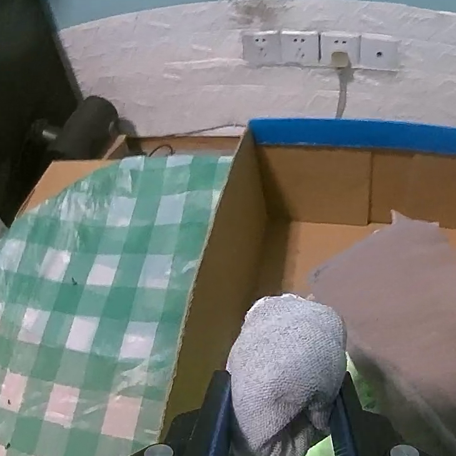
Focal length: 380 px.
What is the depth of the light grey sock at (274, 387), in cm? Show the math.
Actual size ≈ 3.0 cm
Endpoints: (231, 376), (333, 403)
Apparent size = sqrt((333 - 231)^2 + (403 - 376)^2) = 106 px
Depth = focal length * actual size / apparent size = 380 * 3.0 / 106 = 10.8 cm
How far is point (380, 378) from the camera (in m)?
0.217
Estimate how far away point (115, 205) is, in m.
0.385
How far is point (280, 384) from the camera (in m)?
0.099
